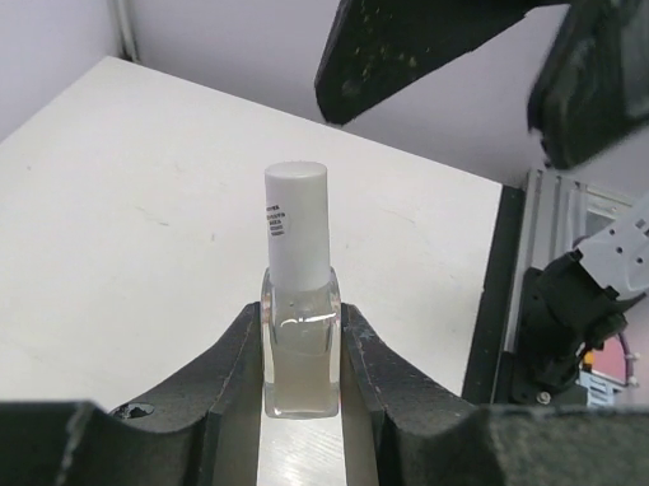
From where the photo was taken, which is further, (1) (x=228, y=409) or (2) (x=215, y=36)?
(2) (x=215, y=36)

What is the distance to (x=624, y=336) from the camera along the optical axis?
0.616m

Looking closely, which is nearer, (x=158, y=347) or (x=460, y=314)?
(x=158, y=347)

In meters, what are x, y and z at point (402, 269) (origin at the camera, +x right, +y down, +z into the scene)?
(0.101, 0.034, 0.649)

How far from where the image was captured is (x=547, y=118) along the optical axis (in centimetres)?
7.8

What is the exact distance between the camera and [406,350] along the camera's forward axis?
0.576 metres

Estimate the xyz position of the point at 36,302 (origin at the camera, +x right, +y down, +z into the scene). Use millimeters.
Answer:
(-328, 67, 552)

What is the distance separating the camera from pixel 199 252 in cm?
62.4

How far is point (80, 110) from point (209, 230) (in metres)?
0.317

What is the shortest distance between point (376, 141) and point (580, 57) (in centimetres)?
80.8

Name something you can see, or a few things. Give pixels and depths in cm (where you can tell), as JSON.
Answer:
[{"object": "small clear bottle", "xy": [302, 346]}, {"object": "white cap", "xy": [297, 225], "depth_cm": 11.9}]

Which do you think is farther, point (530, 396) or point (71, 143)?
point (71, 143)

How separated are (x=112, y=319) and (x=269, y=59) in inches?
19.63

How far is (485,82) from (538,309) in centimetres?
34.7

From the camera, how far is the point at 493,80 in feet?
2.378

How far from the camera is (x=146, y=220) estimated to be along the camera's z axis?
646 mm

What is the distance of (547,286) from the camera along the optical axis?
52.3 cm

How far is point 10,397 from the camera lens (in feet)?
1.586
